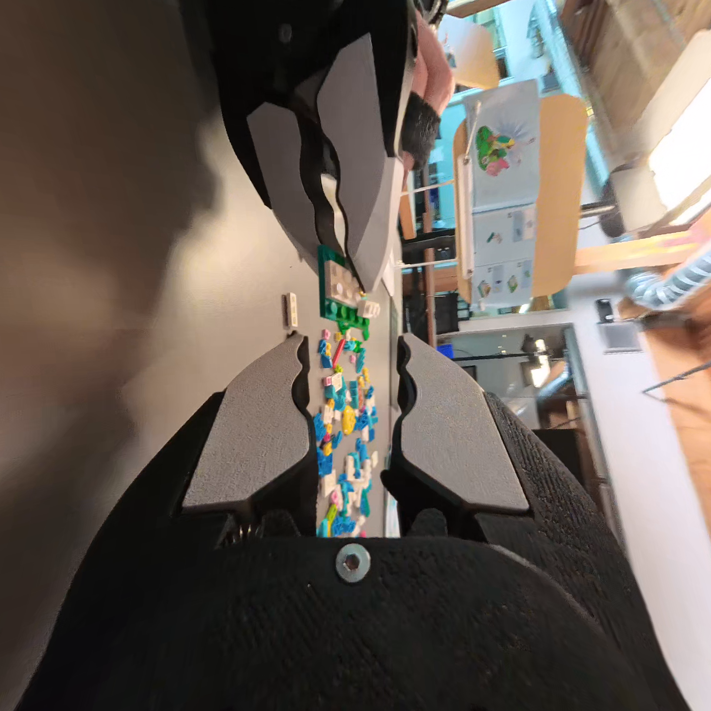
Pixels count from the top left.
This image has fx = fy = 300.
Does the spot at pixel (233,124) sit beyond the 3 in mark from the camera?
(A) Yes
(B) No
A
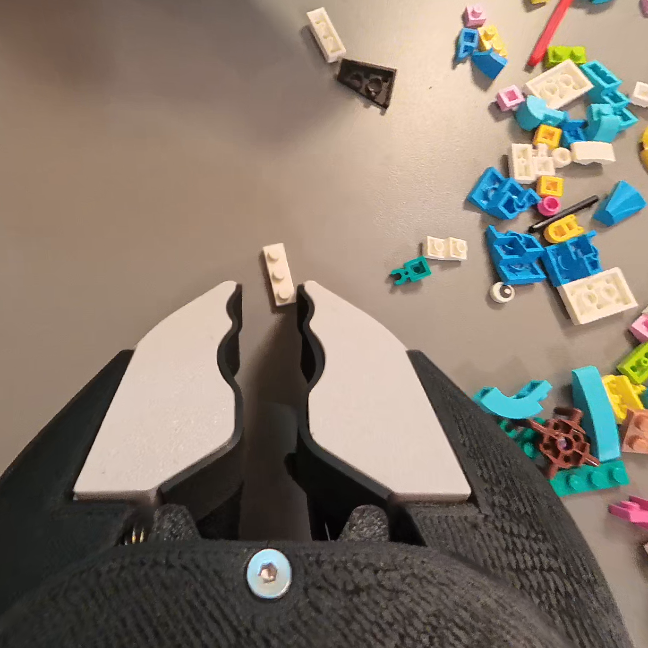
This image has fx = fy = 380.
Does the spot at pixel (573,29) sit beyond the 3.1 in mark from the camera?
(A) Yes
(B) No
A
